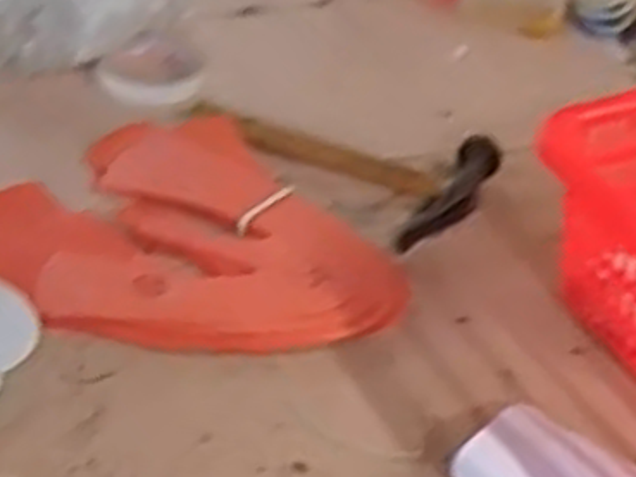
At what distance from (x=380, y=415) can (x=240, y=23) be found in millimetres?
481

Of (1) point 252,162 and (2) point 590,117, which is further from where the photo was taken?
(1) point 252,162

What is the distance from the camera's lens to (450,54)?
1.082 m

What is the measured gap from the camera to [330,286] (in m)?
0.764

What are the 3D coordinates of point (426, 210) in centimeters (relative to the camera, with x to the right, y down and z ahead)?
(7.9, -2.0, 86.8)

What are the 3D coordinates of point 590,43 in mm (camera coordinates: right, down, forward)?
(251, -180, 1111)

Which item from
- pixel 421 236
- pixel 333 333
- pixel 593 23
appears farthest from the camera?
pixel 593 23

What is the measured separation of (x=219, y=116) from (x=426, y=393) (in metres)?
0.303

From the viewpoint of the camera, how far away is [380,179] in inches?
34.86

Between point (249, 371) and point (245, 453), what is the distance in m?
0.064

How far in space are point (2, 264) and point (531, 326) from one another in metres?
0.346

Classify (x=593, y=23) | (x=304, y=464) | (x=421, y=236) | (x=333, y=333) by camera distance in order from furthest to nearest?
(x=593, y=23), (x=421, y=236), (x=333, y=333), (x=304, y=464)

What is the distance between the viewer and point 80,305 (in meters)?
0.717

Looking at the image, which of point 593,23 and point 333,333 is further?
point 593,23

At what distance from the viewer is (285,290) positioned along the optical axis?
75.5 cm

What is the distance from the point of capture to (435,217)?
864 mm

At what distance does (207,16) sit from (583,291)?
445 mm

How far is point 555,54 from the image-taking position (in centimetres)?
108.7

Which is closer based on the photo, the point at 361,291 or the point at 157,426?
the point at 157,426

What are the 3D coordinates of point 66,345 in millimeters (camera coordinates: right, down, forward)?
(-150, 64, 696)

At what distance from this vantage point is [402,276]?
2.618 ft

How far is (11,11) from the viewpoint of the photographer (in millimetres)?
916

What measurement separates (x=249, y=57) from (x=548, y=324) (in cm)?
38.0
